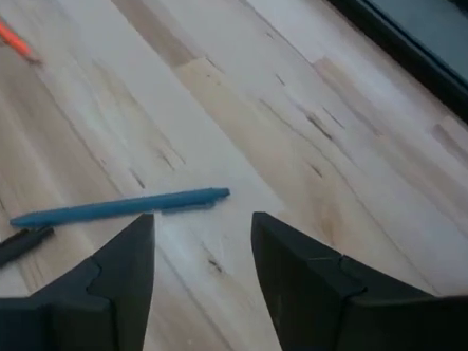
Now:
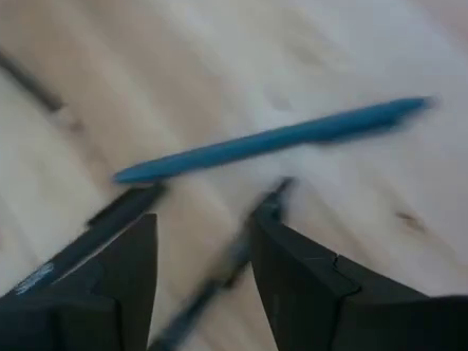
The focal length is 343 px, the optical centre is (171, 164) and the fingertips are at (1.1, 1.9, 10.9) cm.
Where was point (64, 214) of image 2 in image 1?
out of view
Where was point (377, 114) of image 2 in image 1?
[201, 196]
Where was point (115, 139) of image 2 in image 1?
[16, 193]
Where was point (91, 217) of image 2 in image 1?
out of view
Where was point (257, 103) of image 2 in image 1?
[126, 180]
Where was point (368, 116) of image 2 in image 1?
[195, 197]
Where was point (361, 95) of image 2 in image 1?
[193, 184]
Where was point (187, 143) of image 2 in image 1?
[73, 201]
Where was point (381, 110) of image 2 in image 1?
[204, 194]
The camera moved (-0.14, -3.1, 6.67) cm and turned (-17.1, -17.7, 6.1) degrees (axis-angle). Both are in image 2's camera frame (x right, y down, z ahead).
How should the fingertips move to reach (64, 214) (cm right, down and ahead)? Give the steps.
In image 1: out of view, so can't triangulate
Estimated depth ≈ 16.6 cm
Right of the camera = (x - centre x) · depth / focal length = (64 - 171) · 16.6 / 343 = -5.2 cm
Down from the camera = (y - centre y) · depth / focal length = (214 - 164) · 16.6 / 343 = 2.4 cm
Offset = (right, down, depth) - fingertips = (-5.2, 2.4, 16.6) - (1.1, 1.9, 10.9) = (-6.3, 0.5, 5.7) cm
Between the fingers? no
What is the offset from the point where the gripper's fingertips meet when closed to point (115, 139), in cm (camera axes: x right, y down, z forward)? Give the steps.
In image 1: (16, 193)
Lens distortion: small
Without the rotation = (16, 193) rotated by (17.1, 17.7, -6.1) degrees = (129, 101)
Parallax in y = 101 - 139 = -38 px
Pixels from centre = 101 - 164 = -63 px
Depth = (focal length · move down - pixels from centre · move ahead) / parallax = (343 · (-3.1) - (-63) · 6.67) / (-38) = (-1063.3 - (-420.21)) / (-38) = -643.09 / (-38) = 16.9 cm
Right of the camera = (x - centre x) · depth / focal length = (115 - 171) · 16.9 / 343 = -2.8 cm
Down from the camera = (y - centre y) · depth / focal length = (139 - 164) · 16.9 / 343 = -1.2 cm
Offset = (right, down, depth) - fingertips = (-2.8, -1.2, 16.9) - (1.1, 1.9, 10.9) = (-3.9, -3.1, 6.0) cm
Between the fingers? no
